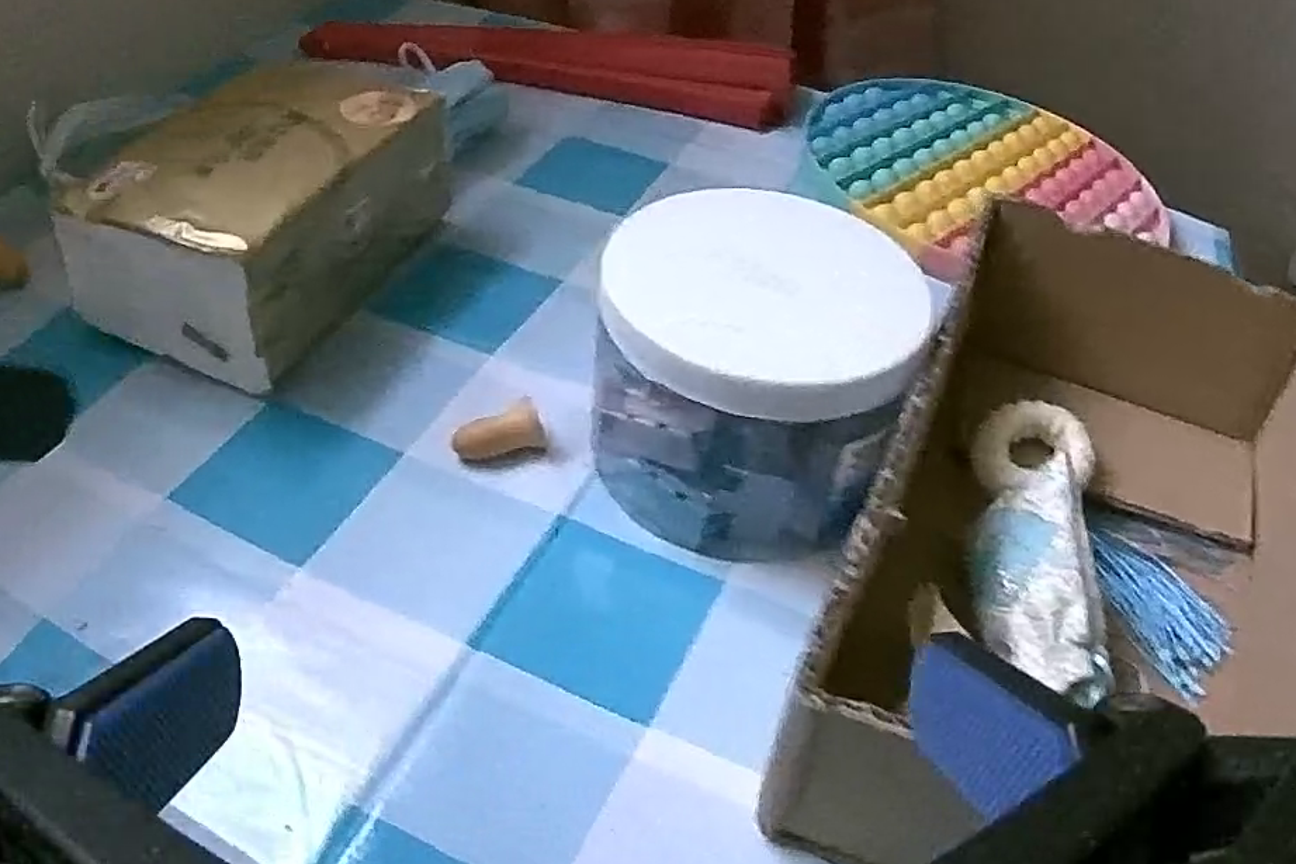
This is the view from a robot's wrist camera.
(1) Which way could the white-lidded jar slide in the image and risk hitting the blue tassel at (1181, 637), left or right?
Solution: Right.
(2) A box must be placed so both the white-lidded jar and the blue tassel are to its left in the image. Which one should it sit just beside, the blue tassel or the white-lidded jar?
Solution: The blue tassel.
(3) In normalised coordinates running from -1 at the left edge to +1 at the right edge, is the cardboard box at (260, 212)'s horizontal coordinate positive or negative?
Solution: Negative.
